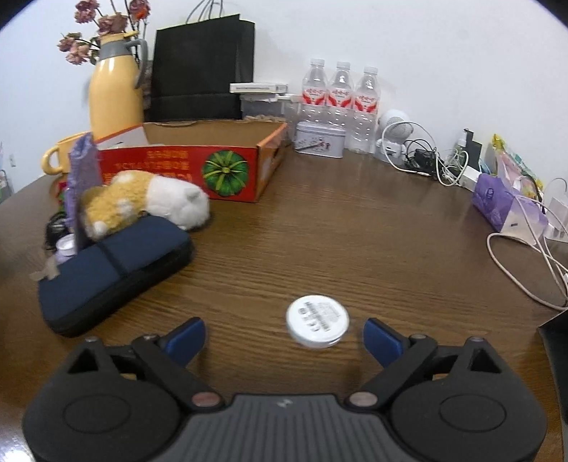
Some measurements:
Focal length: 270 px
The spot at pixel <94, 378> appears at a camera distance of 2.0 inches.
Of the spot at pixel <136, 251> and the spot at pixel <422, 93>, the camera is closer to the spot at pixel <136, 251>.
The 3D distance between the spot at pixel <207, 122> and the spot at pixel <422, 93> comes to 20.7 inches.
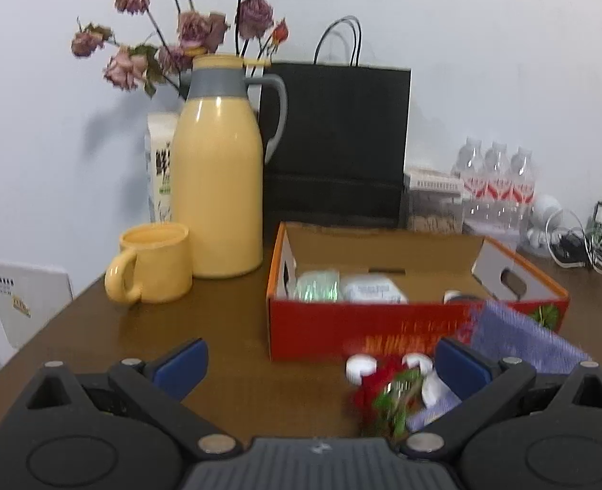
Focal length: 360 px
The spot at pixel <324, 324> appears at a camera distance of 12.3 inches.
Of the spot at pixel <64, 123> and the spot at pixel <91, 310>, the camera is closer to the spot at pixel <91, 310>.
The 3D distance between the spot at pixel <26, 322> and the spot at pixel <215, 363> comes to 39.8 inches.
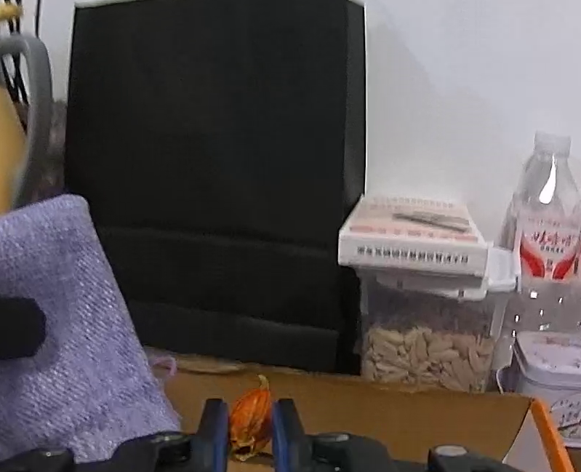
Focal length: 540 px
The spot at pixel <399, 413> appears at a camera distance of 12.1 inches.
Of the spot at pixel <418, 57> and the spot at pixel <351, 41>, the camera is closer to the spot at pixel <351, 41>.
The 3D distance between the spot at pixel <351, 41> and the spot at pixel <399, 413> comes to 10.2 inches.
